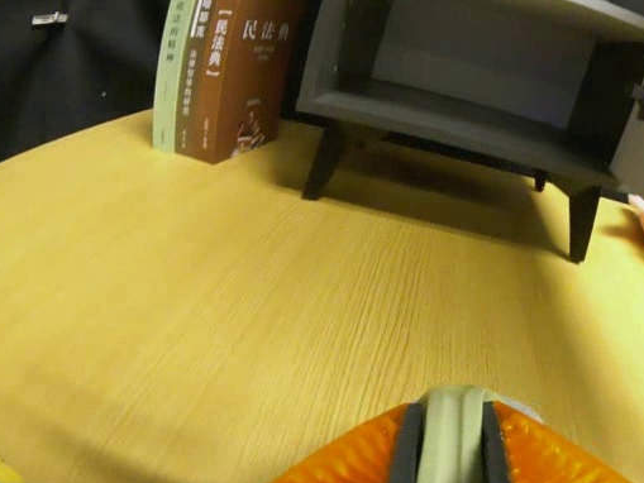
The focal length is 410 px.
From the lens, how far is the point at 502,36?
49.4 cm

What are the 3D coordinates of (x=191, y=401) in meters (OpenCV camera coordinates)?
(-0.086, 0.108, 0.223)

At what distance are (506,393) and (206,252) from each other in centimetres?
27.6

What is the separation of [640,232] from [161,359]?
664 millimetres

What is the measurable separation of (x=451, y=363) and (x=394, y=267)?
4.93 inches

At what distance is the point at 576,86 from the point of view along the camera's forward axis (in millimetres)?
491

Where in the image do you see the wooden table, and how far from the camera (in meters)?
(210, 301), 0.302 meters

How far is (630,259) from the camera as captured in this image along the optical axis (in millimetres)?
415

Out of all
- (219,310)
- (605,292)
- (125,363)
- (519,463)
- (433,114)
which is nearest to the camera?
(519,463)

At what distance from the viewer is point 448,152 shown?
2.219 feet

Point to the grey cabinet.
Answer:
[501,10]

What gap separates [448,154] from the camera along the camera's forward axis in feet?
2.224

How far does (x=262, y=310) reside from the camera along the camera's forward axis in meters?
0.301

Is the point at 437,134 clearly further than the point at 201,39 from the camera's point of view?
No

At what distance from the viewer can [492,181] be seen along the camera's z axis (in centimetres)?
60.0

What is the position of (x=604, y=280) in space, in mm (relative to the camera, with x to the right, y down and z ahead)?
(310, 55, 370)

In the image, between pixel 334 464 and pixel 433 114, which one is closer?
pixel 334 464

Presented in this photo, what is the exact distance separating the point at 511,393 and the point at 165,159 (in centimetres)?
50.4

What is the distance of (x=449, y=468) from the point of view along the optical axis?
9.1cm
